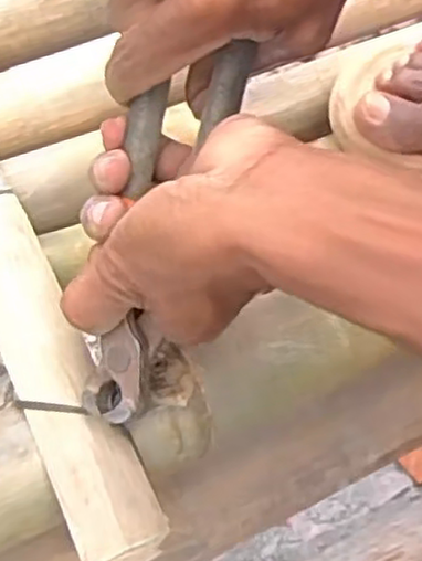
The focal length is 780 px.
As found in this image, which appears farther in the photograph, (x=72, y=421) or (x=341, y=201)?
(x=72, y=421)

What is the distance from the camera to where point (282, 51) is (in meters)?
0.319

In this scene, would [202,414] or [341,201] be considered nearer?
[341,201]

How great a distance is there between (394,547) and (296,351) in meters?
1.169

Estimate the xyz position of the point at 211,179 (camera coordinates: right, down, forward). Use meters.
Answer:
(0.000, -0.038, 0.293)

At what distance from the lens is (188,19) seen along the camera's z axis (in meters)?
0.282

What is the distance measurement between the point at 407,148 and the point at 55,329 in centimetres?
22.2

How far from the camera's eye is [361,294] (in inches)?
10.76

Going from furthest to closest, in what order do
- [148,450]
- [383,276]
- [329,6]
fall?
[148,450], [329,6], [383,276]

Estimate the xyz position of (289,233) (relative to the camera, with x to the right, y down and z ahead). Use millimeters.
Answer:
(27, -17, 275)

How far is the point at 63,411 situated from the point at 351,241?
16.2cm

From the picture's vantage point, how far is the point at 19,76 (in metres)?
0.456

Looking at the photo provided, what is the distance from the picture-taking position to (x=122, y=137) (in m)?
0.334

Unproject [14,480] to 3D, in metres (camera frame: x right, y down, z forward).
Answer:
(-0.088, 0.089, 0.351)

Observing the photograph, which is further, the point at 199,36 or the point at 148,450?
the point at 148,450

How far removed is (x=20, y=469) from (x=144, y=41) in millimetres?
196

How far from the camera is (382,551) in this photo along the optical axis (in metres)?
1.441

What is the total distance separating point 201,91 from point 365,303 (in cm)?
12.6

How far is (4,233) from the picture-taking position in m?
0.393

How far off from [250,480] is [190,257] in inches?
8.64

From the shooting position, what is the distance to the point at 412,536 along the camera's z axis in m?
1.473

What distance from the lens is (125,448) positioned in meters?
0.355

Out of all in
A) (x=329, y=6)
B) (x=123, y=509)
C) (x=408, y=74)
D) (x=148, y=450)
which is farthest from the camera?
(x=408, y=74)
